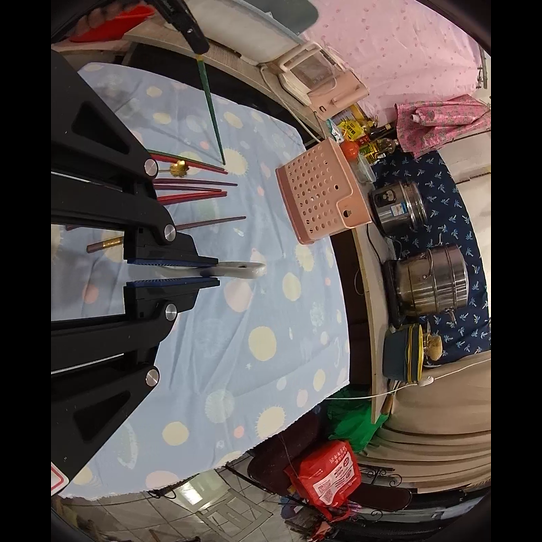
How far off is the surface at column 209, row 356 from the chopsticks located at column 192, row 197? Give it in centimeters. I'd say 21.2 centimetres.
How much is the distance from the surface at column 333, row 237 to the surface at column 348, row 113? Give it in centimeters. About 66.0 centimetres, straight-line.
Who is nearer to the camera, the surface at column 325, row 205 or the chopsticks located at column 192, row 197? The nearer one is the chopsticks located at column 192, row 197.
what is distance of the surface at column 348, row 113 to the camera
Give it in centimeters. 77.4 centimetres or so.
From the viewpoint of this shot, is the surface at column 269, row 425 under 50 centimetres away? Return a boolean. true
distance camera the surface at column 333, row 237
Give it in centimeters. That's 78.6 centimetres.
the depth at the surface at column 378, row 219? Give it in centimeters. I'd say 88.5 centimetres.
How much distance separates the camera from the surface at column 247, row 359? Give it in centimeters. The depth is 27.4 centimetres.
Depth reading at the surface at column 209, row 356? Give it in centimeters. Roughly 23.5 centimetres.
